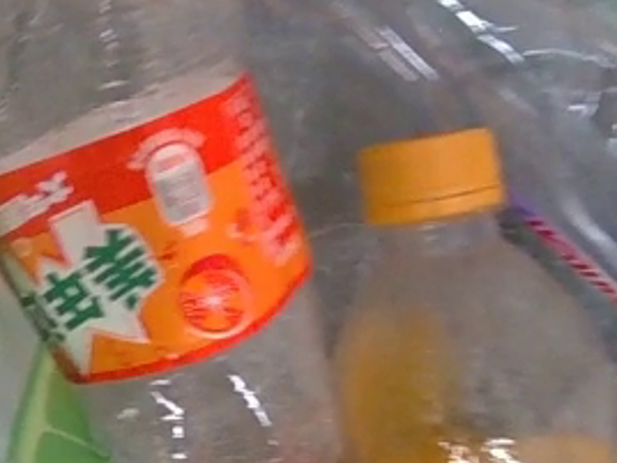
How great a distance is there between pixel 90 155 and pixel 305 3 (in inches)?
2.99

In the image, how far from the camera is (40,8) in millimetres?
142

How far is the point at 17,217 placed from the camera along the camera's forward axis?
0.494 feet

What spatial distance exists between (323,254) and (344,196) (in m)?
0.016

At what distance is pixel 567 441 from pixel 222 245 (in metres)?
0.087

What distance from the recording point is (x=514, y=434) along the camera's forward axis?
0.613 ft

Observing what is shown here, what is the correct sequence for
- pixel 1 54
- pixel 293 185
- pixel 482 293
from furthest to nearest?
pixel 293 185
pixel 482 293
pixel 1 54

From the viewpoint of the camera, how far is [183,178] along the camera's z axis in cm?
14.8

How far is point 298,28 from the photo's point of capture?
22.3 centimetres

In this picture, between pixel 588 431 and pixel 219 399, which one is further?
pixel 588 431

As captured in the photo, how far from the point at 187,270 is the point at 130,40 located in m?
0.039

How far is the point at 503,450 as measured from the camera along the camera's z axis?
186mm

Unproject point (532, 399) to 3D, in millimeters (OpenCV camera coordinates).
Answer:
(45, 34, 190)

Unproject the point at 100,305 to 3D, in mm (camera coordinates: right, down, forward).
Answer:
(-36, 13, 152)

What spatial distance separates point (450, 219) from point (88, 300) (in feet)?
0.266

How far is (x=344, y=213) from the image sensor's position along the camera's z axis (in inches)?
9.13

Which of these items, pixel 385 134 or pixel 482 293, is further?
pixel 385 134

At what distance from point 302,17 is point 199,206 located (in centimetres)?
7.6

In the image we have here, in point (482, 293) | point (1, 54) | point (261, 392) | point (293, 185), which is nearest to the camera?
point (1, 54)

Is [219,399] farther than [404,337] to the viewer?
No

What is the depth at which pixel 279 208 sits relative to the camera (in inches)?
6.57

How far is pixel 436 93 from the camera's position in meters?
0.206

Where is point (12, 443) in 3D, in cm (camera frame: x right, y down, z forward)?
(-4.6, 3.3, 13.5)
